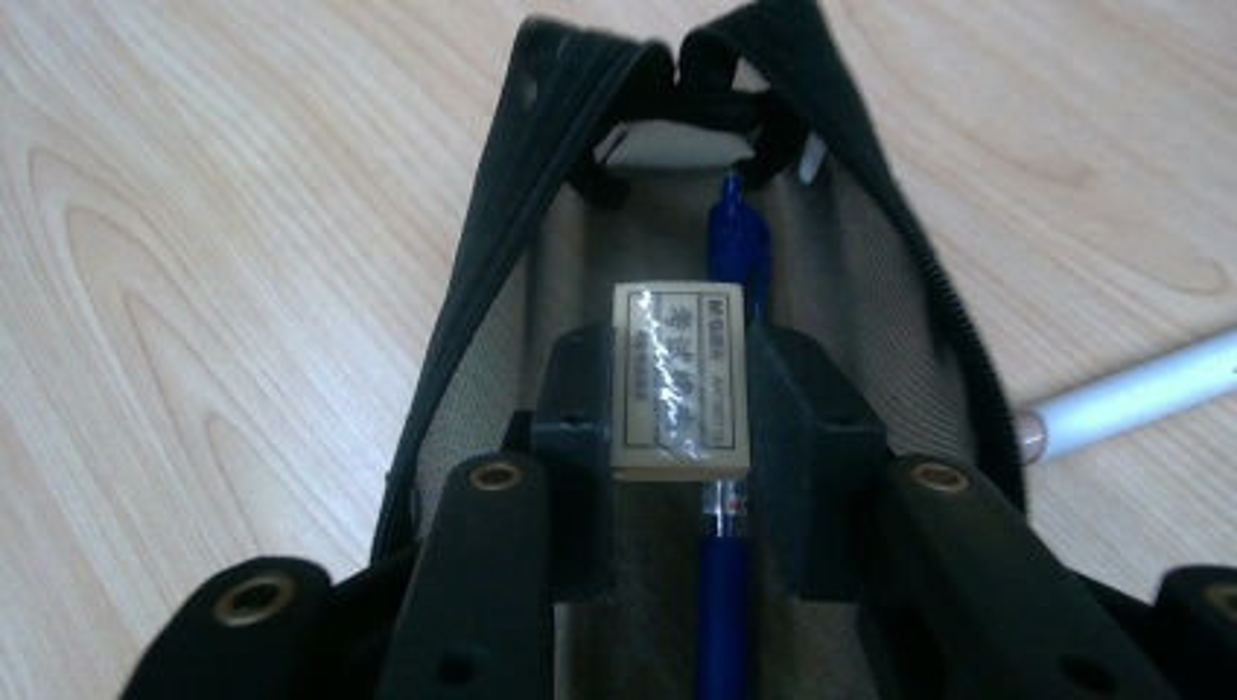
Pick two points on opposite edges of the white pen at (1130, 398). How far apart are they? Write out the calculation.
Physical span ≈ 1.3 cm
Edge pixels: (1120, 370), (1141, 425)
Span in pixels = √((1141 - 1120)² + (425 - 370)²) = 59 px
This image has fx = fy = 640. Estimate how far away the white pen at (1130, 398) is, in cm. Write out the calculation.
Depth = focal length × physical span / span in pixels = 640 × 1.3 / 59 = 14.1 cm
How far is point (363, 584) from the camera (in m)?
0.066
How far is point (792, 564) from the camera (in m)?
0.082
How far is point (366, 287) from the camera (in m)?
0.183
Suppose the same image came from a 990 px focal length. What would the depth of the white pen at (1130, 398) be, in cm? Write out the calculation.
Depth = focal length × physical span / span in pixels = 990 × 1.3 / 59 = 21.8 cm
